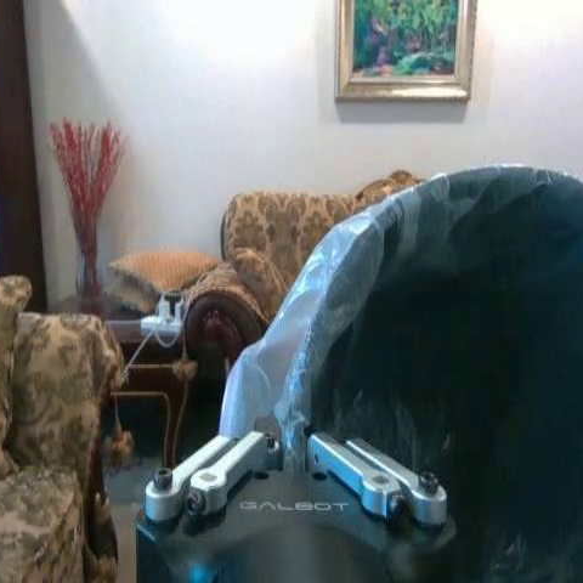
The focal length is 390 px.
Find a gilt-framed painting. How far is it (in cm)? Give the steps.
Pixel: (403, 49)
Edge pixels: (338, 50), (471, 50)
Apparent span = 471 - 338 = 133 px
True span ≈ 78.4 cm
Distance = focal length * true span / apparent span = 390 * 78.4 / 133 = 229.9 cm
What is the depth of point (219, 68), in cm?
228.3
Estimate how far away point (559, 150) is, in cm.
234.3
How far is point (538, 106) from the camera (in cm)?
231.8
